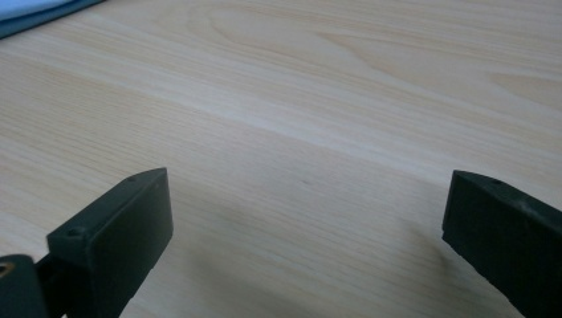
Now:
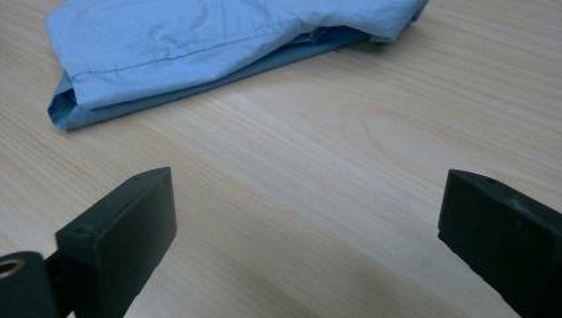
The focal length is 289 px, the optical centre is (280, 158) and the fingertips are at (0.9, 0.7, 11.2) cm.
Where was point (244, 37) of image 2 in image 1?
out of view
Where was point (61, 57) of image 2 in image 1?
out of view
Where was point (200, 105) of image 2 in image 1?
[57, 28]
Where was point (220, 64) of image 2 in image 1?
out of view
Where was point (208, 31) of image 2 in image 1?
out of view
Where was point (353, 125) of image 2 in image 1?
[200, 21]
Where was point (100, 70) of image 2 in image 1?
out of view
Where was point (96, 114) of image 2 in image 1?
out of view
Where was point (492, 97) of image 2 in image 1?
out of view
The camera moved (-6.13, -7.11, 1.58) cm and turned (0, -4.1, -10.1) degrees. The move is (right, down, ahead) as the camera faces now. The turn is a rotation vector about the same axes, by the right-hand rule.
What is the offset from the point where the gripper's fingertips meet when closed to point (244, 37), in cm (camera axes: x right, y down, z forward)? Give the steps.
In image 1: out of view, so can't triangulate
Depth by eye ≈ 18.0 cm
Right of the camera = (x - centre x) × depth / focal length = (244 - 280) × 18.0 / 289 = -2.2 cm
Down from the camera = (y - centre y) × depth / focal length = (37 - 158) × 18.0 / 289 = -7.5 cm
From the fingertips = (right, down, depth) - fingertips = (-2.2, -7.5, 18.0) - (0.9, 0.7, 11.2) = (-3.1, -8.2, 6.8) cm
Between the fingers? no
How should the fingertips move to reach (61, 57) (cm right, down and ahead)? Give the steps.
In image 1: out of view, so can't triangulate
Depth by eye ≈ 17.6 cm
Right of the camera ≈ -13.5 cm
Down from the camera ≈ -6.2 cm
From the fingertips = (right, down, depth) - fingertips = (-13.5, -6.2, 17.6) - (0.9, 0.7, 11.2) = (-14.4, -6.9, 6.4) cm
Between the fingers? no
